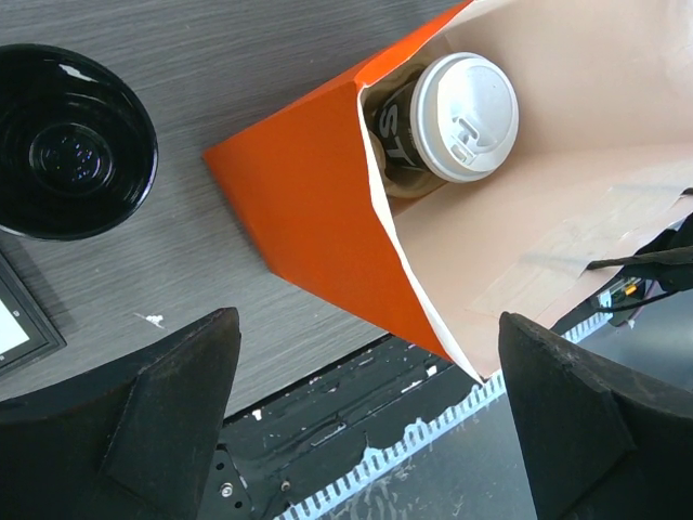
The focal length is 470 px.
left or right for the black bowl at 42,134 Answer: left
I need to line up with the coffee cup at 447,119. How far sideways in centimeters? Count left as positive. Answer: -5.2
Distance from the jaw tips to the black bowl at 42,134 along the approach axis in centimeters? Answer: 16.2
